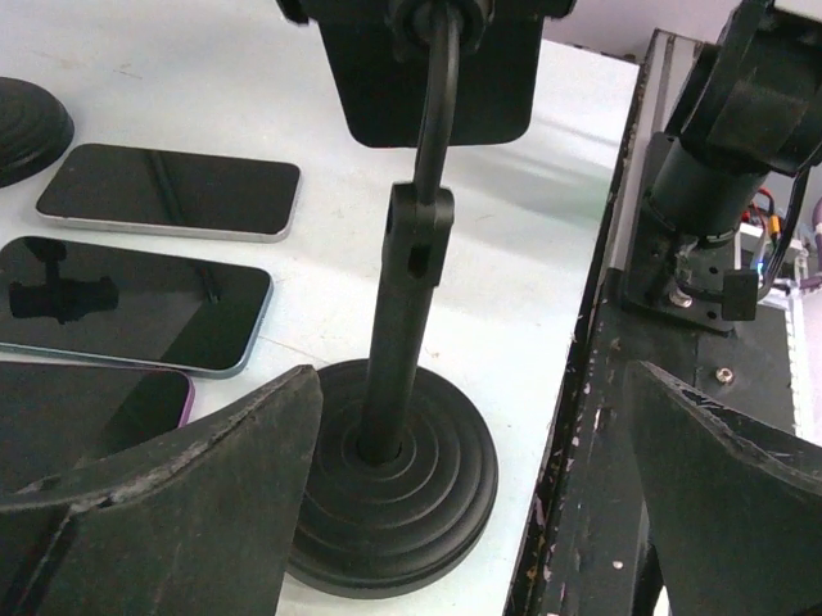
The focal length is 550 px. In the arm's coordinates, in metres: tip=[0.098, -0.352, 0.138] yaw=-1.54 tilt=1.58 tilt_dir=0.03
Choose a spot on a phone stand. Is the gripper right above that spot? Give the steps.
Phone stand: pixel (1, 131)
Where the gripper would land: (438, 514)
Error right in the picture ≈ -0.293 m
Error up in the picture ≈ 0.235 m
Picture right, in the arm's axes = (cos(yaw), sin(yaw)) = (cos(-1.54), sin(-1.54)) = (0.031, -1.000)
Picture up, in the arm's axes = (-sin(yaw), cos(yaw)) = (1.000, 0.031)
Move = error right × picture right + error up × picture up = -0.293 × (0.031, -1.000) + 0.235 × (1.000, 0.031) = (0.226, 0.300) m
Target = tip + move = (0.098, -0.352) + (0.226, 0.300) = (0.324, -0.052) m
Length of the move = √(0.226² + 0.300²) = 0.376 m
Lined up (within 0.02 m)? 0.376 ≥ 0.02, so no
